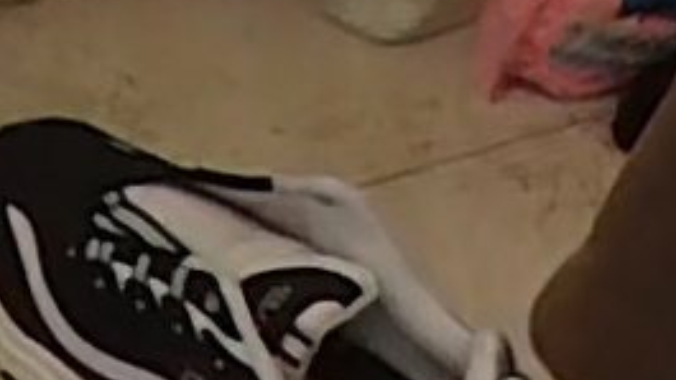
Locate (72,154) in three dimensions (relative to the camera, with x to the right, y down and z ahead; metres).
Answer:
(-0.110, -0.015, 0.637)

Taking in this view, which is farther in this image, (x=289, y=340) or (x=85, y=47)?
(x=85, y=47)

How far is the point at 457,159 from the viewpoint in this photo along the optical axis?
735mm

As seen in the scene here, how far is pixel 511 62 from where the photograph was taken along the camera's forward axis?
2.486 feet

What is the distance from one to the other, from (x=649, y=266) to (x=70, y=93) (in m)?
0.372

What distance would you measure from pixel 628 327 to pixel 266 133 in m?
0.290

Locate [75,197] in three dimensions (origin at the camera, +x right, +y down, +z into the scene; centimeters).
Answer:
(-10.5, 0.3, 61.5)

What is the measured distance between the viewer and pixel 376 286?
0.571m

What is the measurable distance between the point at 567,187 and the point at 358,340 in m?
0.202

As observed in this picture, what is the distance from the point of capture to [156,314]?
0.568m

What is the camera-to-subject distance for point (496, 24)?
75.4 centimetres

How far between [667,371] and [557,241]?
24.3 centimetres

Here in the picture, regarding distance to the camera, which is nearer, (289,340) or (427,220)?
(289,340)

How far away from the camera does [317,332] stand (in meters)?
0.560

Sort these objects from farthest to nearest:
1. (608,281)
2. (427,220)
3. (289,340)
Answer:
(427,220)
(289,340)
(608,281)

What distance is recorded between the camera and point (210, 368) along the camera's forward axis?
542 mm

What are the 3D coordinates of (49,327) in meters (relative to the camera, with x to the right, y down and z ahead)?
(-0.114, 0.055, 0.608)

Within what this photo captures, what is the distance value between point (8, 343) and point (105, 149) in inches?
3.49

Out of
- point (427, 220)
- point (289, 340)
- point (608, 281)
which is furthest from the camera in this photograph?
point (427, 220)

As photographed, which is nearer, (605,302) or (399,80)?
(605,302)

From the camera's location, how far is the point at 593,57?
745 millimetres

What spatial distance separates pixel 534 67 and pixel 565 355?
27.2cm

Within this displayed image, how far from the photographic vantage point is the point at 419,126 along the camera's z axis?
2.474 feet
